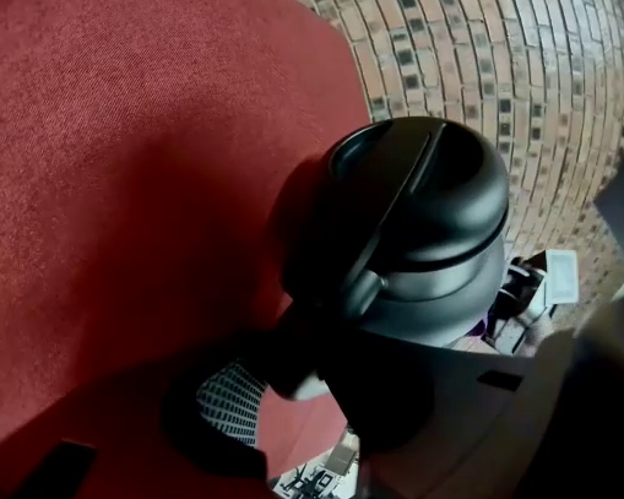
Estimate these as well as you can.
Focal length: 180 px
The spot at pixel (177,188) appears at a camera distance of 0.05 m.
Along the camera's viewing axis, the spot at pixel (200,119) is 0.05 m out.
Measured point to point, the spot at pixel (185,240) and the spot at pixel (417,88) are 0.71 m apart.
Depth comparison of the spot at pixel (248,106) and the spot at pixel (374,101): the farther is the spot at pixel (374,101).
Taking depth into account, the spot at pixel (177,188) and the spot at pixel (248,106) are 0.06 m apart.
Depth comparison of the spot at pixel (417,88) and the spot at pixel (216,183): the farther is the spot at pixel (417,88).
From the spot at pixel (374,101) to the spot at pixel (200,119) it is 0.67 m.
